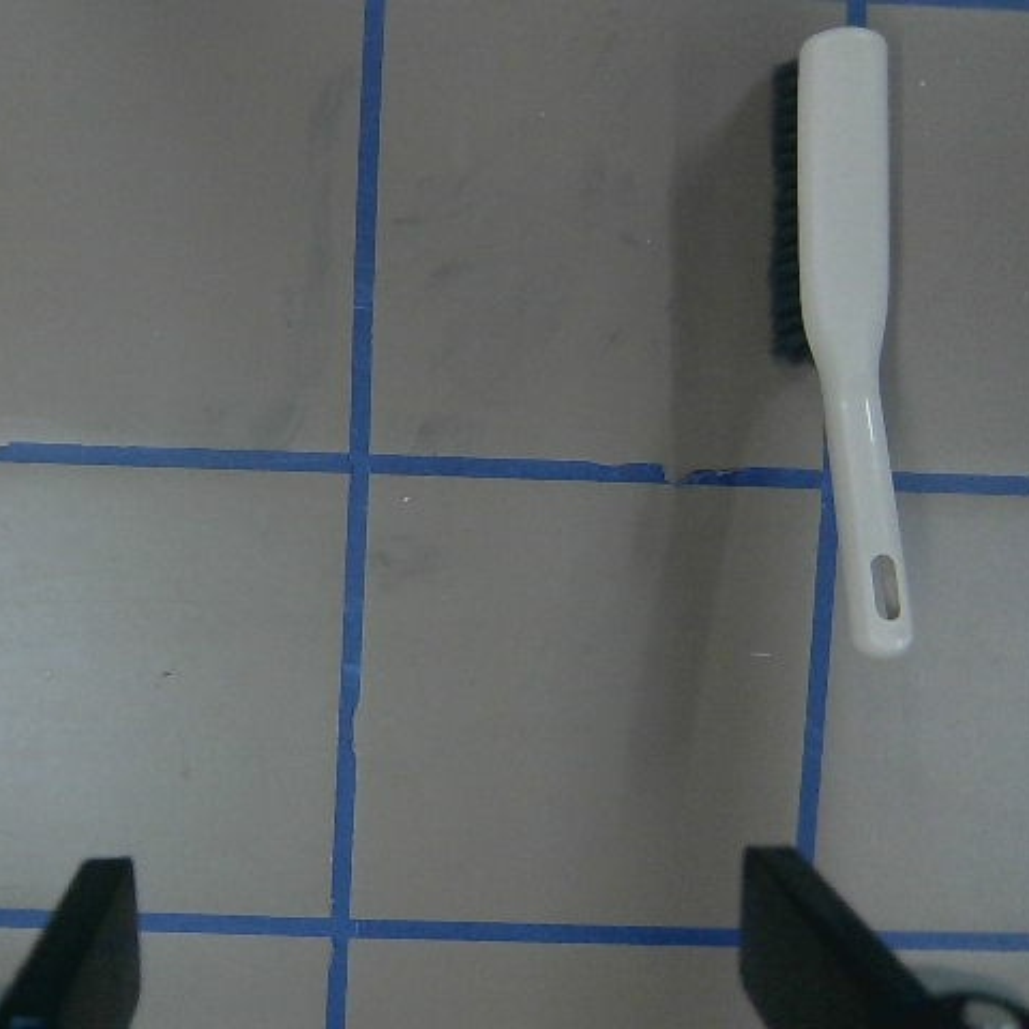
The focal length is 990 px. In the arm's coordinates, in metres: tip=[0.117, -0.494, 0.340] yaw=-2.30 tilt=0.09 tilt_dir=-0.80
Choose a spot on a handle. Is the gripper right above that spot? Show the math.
Handle: at (858, 455)
Going straight down, the gripper lands at: (383, 627)
Offset right in the picture ≈ 0.215 m
Offset up in the picture ≈ 0.081 m
Picture right, in the arm's axes = (cos(yaw), sin(yaw)) = (cos(-2.30), sin(-2.30)) = (-0.666, -0.746)
Picture up, in the arm's axes = (-sin(yaw), cos(yaw)) = (0.746, -0.666)
Move = offset right × picture right + offset up × picture up = 0.215 × (-0.666, -0.746) + 0.081 × (0.746, -0.666) = (-0.083, -0.214) m
New position = tip + move = (0.117, -0.494) + (-0.083, -0.214) = (0.034, -0.708) m
Length of the move = √((-0.083)² + (-0.214)²) = 0.230 m
Lined up (within 0.02 m)? 0.230 ≥ 0.02, so no
